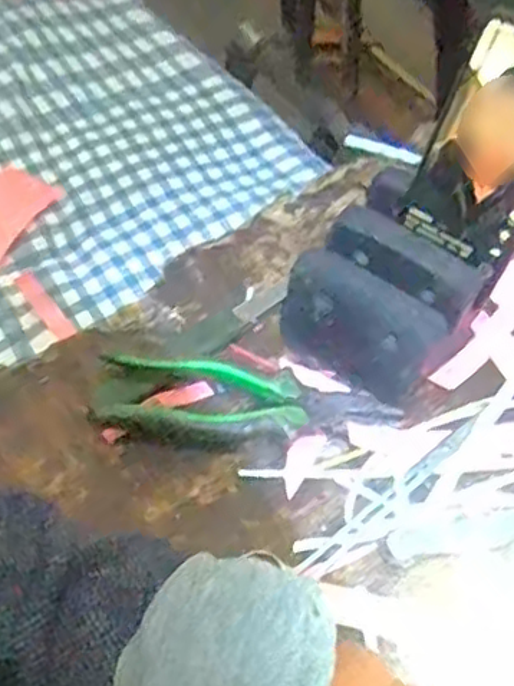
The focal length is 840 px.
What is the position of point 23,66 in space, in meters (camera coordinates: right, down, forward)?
(-0.285, -0.333, 1.044)

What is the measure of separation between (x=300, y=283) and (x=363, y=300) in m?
0.04

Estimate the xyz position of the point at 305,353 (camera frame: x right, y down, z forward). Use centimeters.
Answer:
(3.3, 0.8, 57.7)

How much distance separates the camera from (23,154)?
0.98 metres

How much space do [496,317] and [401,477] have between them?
6.20 inches

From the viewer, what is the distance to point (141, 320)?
0.59 meters

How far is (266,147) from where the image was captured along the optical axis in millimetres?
1023

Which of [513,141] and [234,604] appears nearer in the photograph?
[234,604]

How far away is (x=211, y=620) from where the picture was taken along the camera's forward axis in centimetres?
27.5

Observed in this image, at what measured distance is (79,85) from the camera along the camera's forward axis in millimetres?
1071

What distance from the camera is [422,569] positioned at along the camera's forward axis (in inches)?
19.38

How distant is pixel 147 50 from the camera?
113.6 centimetres

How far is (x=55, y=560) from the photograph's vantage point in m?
0.28

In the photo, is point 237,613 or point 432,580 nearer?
point 237,613

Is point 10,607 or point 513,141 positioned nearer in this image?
point 10,607

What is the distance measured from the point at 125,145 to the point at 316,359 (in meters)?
0.53

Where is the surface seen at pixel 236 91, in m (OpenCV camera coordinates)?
(-0.027, -0.313, 1.084)

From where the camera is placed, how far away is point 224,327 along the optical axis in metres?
0.59

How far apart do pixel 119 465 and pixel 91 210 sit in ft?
1.57

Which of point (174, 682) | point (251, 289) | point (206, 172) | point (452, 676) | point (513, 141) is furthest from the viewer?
point (206, 172)

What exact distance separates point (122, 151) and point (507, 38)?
57.8 cm

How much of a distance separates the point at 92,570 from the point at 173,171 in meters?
0.74

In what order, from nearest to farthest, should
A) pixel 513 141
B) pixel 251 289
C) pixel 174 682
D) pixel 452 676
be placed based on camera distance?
pixel 174 682
pixel 452 676
pixel 513 141
pixel 251 289
